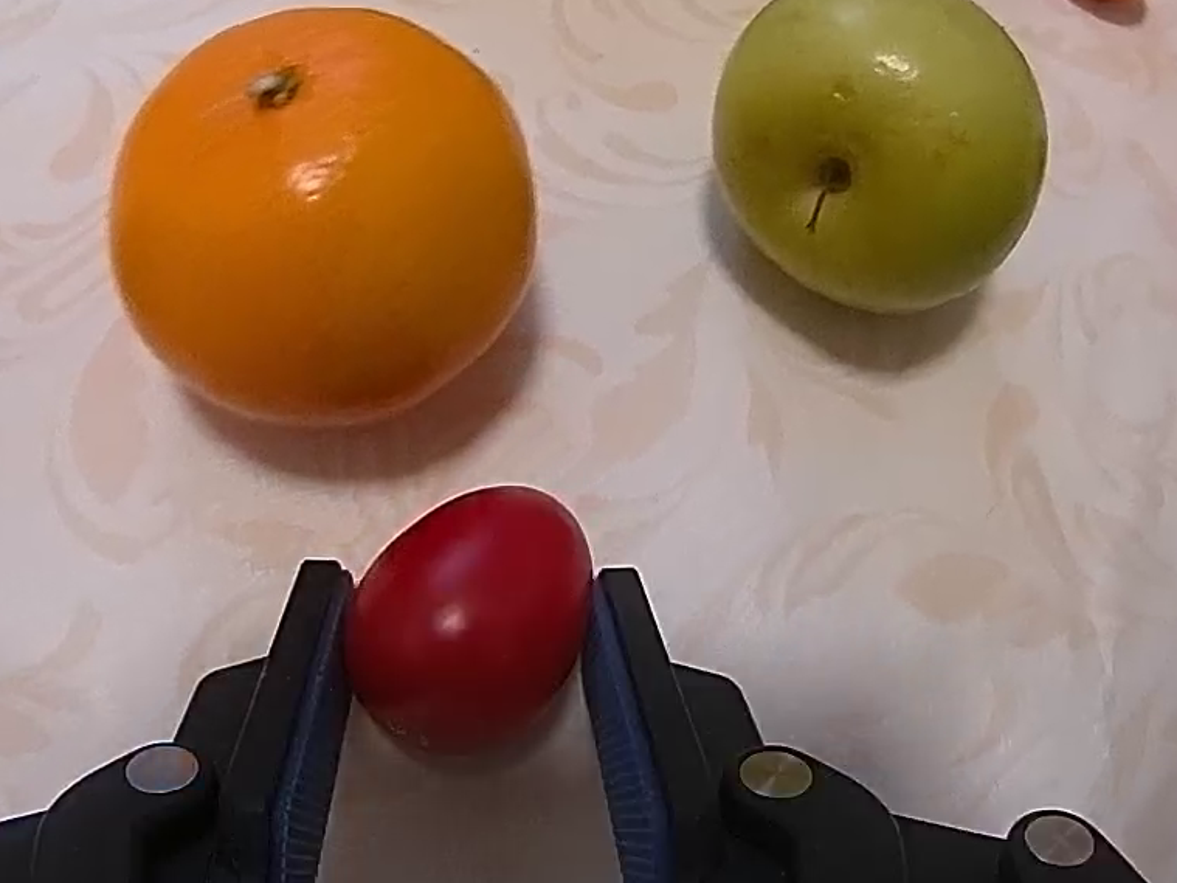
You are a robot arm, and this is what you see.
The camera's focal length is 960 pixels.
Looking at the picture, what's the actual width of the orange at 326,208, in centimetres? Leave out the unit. 5.4
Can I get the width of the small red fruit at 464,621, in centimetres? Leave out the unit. 3.3
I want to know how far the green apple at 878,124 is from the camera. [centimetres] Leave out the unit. 11.8
